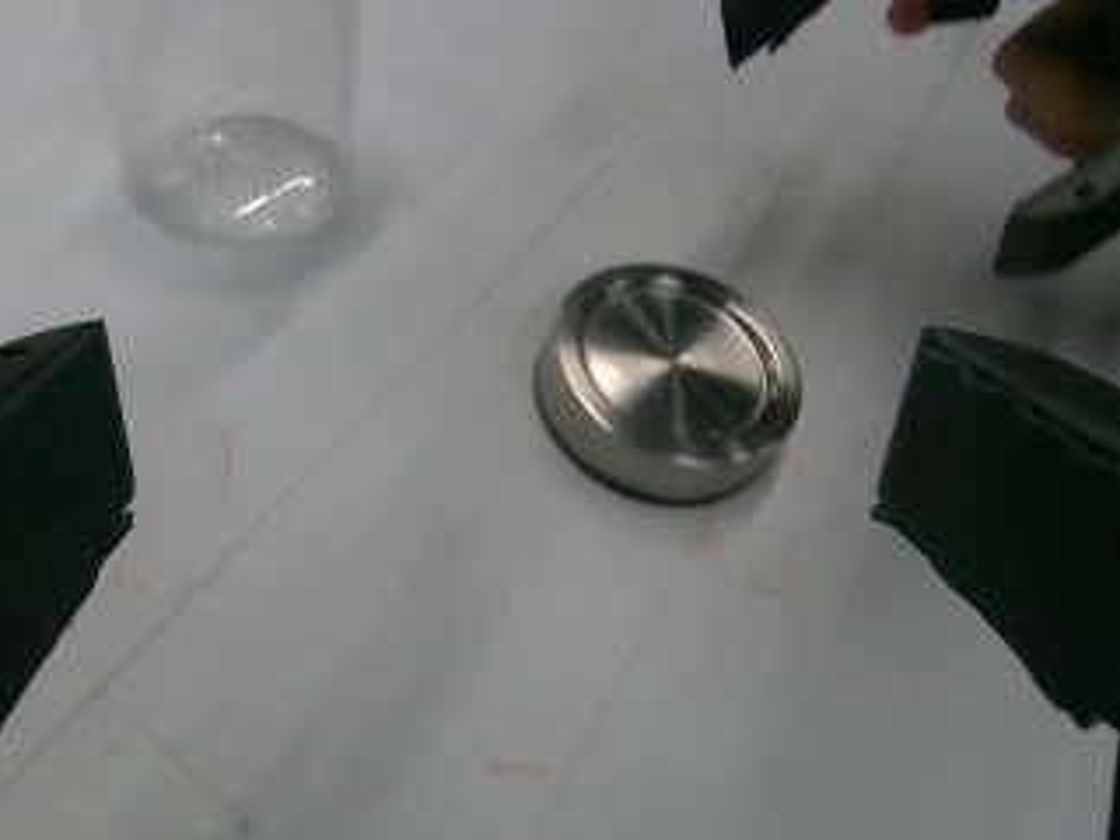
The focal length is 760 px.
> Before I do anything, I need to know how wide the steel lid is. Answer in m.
~0.066m.
